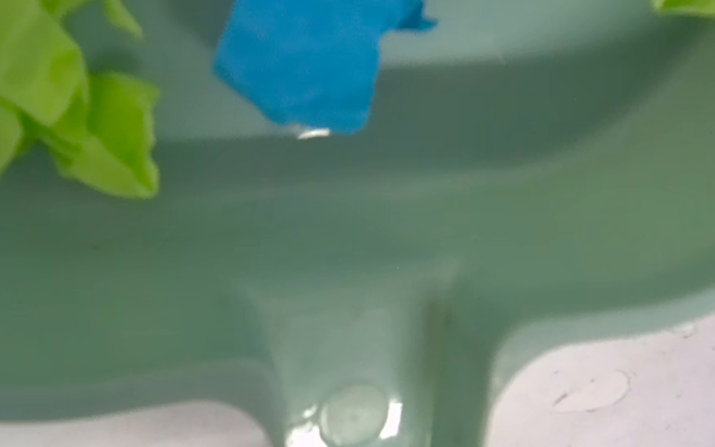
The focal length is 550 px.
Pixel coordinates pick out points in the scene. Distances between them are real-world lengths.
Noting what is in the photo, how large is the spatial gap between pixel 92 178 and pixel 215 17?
0.079 feet

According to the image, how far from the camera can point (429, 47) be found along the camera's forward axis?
82 mm

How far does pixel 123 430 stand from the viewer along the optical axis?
98 mm

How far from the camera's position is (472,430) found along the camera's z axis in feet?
0.231

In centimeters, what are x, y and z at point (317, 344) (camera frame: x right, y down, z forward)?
(-0.5, 1.5, 6.9)

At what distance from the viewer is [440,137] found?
8.7 cm

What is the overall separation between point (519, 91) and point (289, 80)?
0.039m

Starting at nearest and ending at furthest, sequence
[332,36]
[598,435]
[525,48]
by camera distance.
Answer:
1. [332,36]
2. [525,48]
3. [598,435]

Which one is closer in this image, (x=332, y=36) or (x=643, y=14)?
(x=332, y=36)

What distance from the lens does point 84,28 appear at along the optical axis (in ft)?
0.218

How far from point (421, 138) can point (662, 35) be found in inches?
1.47

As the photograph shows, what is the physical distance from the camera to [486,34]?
8.3 cm

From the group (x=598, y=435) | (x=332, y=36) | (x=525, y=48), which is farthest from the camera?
(x=598, y=435)

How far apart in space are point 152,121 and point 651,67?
0.240 feet

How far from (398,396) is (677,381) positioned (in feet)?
0.309

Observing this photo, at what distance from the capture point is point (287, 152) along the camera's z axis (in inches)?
3.18

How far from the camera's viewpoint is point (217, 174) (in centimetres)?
7.8

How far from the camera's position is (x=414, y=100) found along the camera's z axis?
8.4cm

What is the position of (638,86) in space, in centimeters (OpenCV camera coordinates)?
(4.1, -1.8, 9.2)

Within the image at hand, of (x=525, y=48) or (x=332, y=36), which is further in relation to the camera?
(x=525, y=48)

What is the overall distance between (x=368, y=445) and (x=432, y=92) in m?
0.048

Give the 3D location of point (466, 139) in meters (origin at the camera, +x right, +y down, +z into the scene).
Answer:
(0.016, -0.011, 0.089)

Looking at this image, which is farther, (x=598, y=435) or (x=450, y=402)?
(x=598, y=435)
